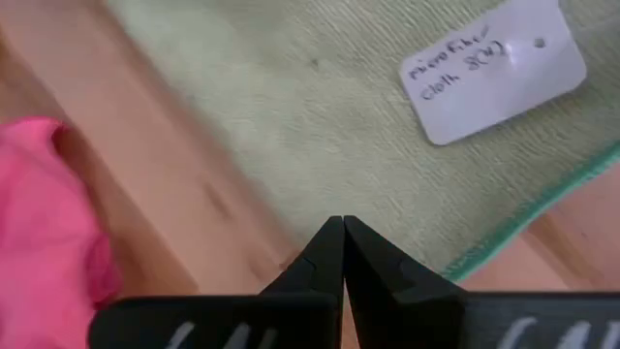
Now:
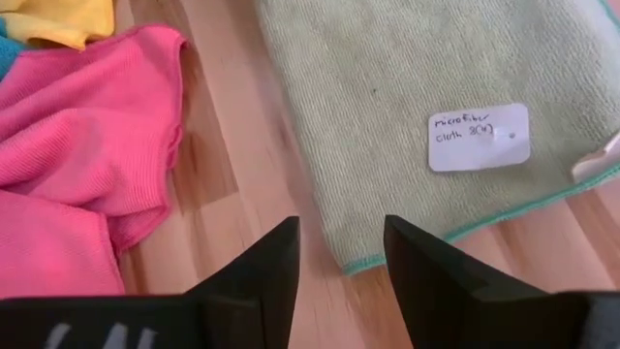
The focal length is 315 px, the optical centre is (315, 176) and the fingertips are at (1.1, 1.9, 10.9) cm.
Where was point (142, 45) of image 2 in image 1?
[15, 152]
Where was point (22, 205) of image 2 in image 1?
out of view
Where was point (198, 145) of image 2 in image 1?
[133, 249]
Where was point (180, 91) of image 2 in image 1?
[81, 188]
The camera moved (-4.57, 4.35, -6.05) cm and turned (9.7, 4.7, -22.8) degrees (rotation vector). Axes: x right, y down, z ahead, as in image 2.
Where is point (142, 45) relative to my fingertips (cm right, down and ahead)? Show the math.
Match in image 1: (15, 152)
Lens distortion: small
With the camera's turn undone = (15, 152) rotated by (-9.7, -4.7, 22.8) degrees = (-2, 79)
Parallax in x = -2 - 142 = -144 px
Pixels from centre = -2 - 315 = -317 px
Depth = (focal length × move right - pixels from centre × move ahead) / parallax = (315 × (-4.57) - (-317) × (-6.05)) / (-144) = (-1439.55 - 1917.85) / (-144) = -3357.4 / (-144) = 23.3 cm
Right of the camera ≈ -12.9 cm
Down from the camera ≈ -9.8 cm
Offset = (right, down, depth) - fingertips = (-12.9, -9.8, 23.3) - (1.1, 1.9, 10.9) = (-14.0, -11.7, 12.4) cm
Would closing now pinch that exact spot? no
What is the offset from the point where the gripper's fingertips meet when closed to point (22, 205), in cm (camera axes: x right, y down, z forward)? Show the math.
Match in image 1: out of view, so can't triangulate
Depth by eye ≈ 19.5 cm
Right of the camera ≈ -18.4 cm
Down from the camera ≈ 1.8 cm
Offset = (right, down, depth) - fingertips = (-18.4, 1.8, 19.5) - (1.1, 1.9, 10.9) = (-19.5, -0.1, 8.6) cm
Would closing now pinch that exact spot? no
